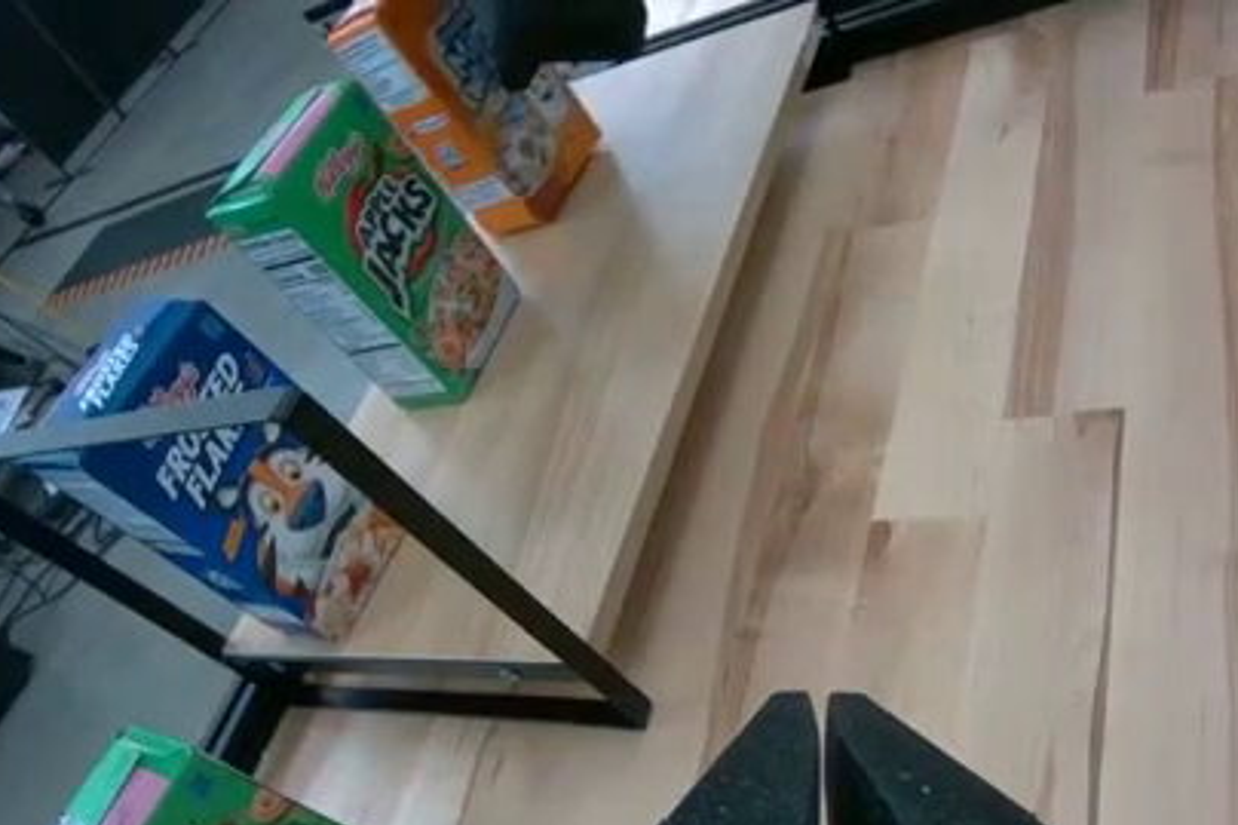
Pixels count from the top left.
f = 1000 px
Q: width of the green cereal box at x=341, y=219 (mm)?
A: 80mm
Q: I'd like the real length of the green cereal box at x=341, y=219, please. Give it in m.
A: 0.125m
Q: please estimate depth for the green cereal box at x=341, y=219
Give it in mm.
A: 396mm
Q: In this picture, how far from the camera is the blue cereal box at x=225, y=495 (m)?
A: 0.350m
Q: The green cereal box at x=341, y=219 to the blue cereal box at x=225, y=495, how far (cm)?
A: 12.5cm
